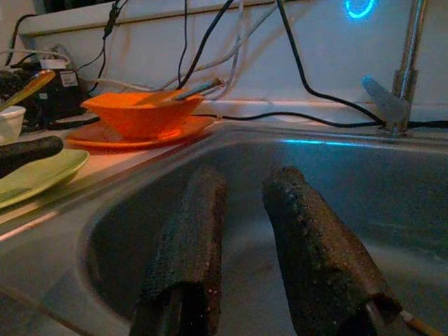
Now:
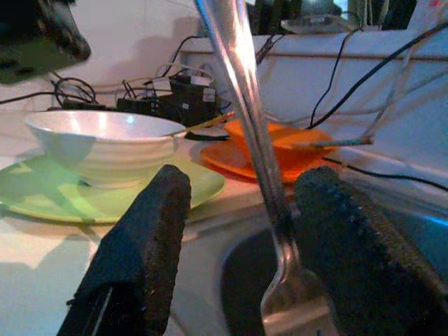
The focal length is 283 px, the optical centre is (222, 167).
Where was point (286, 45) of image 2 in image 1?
[135, 9]
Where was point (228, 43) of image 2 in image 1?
moved
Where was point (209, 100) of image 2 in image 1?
[71, 84]
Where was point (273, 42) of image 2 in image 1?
[119, 7]
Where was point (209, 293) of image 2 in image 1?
[69, 260]
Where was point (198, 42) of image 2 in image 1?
[38, 20]
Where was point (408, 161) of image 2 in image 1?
[269, 99]
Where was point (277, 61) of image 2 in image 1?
[131, 28]
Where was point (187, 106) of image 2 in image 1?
[45, 96]
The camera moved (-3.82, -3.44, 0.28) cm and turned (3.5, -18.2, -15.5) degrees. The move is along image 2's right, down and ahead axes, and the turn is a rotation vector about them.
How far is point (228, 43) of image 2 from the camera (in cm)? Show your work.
Same point in image 1: it moved, so can't triangulate
Depth ≈ 8.2 cm
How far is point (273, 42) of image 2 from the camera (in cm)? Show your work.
Same point in image 1: (119, 7)
Lens distortion: small
Without the rotation = (119, 7) rotated by (-3.5, 18.2, 15.5) degrees = (254, 26)
Disparity in x = 254 - 273 = -19 px
Pixels from centre = 254 - 222 = 32 px
Depth = (focal length · move right - pixels from centre · move ahead) / disparity = (283 · (-3.82) - 32 · 0.28) / (-19) = (-1081.06 - 8.96) / (-19) = -1090.02 / (-19) = 57.4 cm
